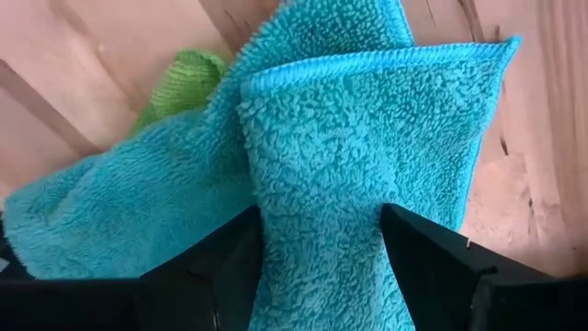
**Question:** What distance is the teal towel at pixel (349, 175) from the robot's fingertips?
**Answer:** 1.8 centimeters

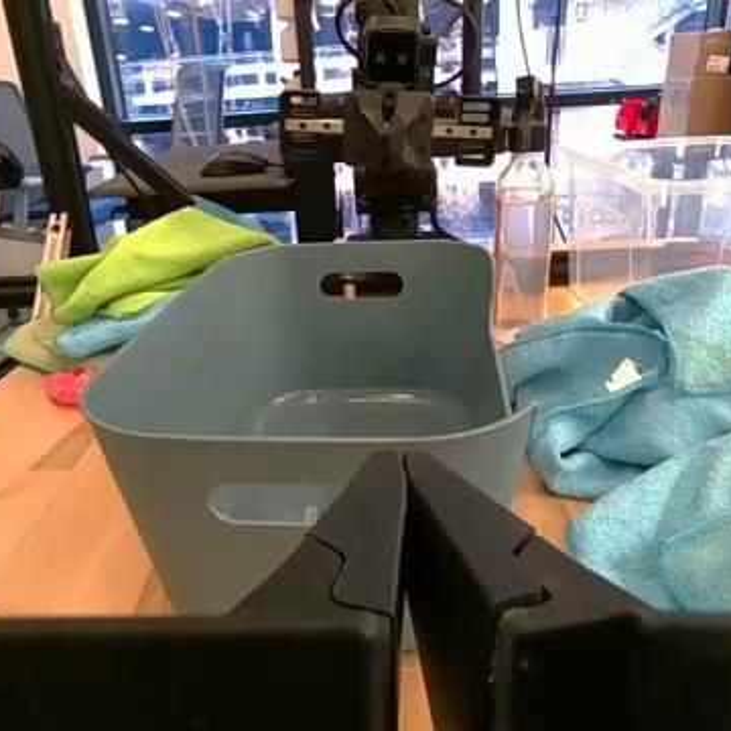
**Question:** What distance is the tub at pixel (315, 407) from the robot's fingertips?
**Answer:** 38.8 centimeters

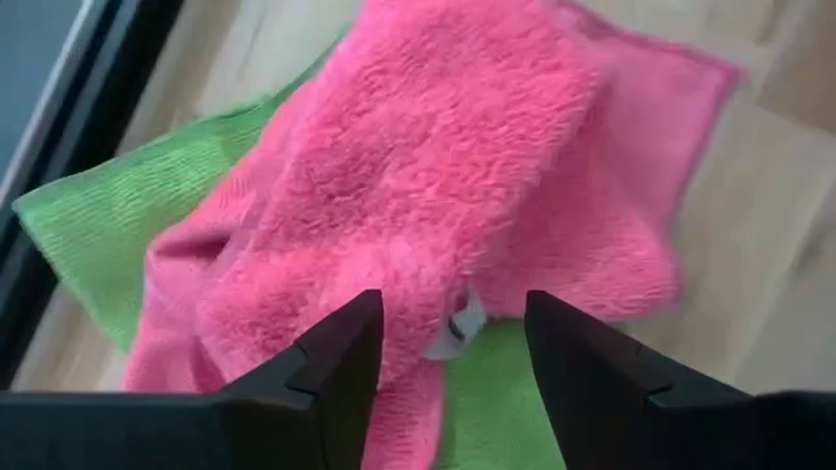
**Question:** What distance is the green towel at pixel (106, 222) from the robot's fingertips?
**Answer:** 13.9 centimeters

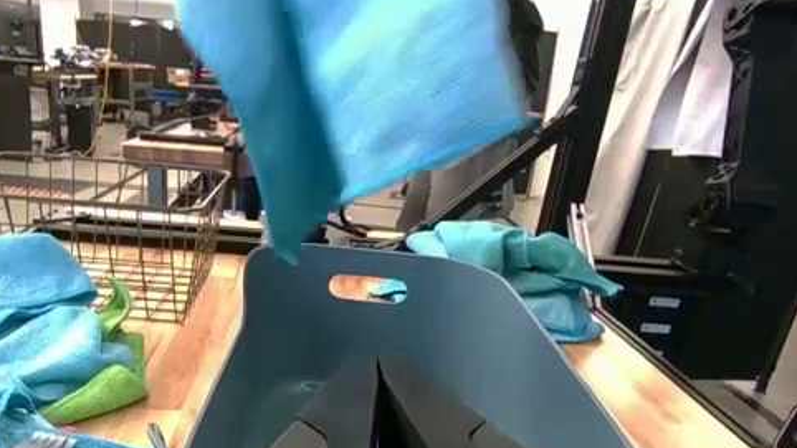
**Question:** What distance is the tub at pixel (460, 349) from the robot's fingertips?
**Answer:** 31.9 centimeters

